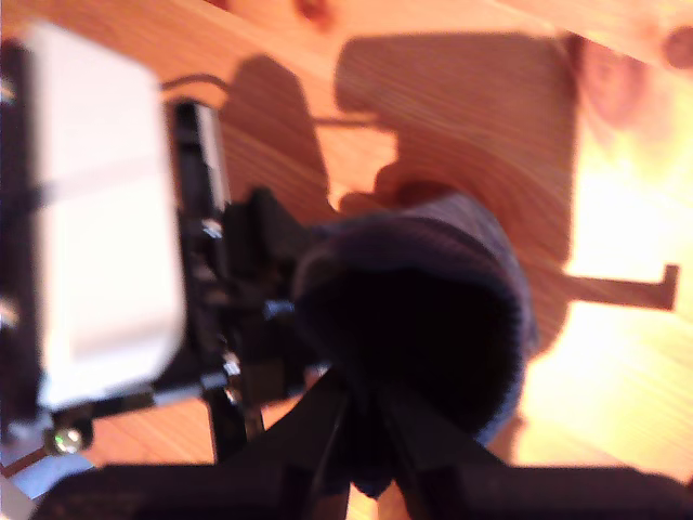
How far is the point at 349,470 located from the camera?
103 millimetres

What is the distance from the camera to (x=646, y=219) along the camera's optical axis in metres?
0.190

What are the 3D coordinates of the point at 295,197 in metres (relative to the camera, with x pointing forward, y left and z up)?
(0.237, 0.028, 0.030)

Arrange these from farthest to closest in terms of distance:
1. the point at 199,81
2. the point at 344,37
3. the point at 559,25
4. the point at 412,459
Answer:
the point at 199,81
the point at 344,37
the point at 559,25
the point at 412,459

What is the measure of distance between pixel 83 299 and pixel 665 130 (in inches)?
7.77

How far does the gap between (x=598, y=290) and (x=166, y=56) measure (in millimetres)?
229

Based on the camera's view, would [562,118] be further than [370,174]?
No

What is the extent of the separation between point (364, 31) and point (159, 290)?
16.7 cm

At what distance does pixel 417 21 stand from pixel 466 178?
68 millimetres

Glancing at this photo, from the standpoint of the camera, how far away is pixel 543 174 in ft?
0.654

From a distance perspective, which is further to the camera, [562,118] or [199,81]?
[199,81]

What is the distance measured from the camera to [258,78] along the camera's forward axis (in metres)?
0.234

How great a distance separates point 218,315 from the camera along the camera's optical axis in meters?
0.158

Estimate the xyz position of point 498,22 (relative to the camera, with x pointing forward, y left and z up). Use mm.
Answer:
(197, -58, 94)

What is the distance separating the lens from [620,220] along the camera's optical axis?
0.632 feet

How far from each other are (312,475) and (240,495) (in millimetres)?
21

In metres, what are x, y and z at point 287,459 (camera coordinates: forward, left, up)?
(0.079, 0.011, -0.032)

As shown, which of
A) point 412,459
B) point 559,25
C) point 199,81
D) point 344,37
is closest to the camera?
point 412,459

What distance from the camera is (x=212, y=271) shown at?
17.0cm

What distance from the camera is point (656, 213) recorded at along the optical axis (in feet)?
0.618

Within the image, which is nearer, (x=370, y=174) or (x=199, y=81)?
(x=370, y=174)

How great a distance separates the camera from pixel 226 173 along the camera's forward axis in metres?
0.247

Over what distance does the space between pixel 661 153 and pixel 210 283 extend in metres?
0.170
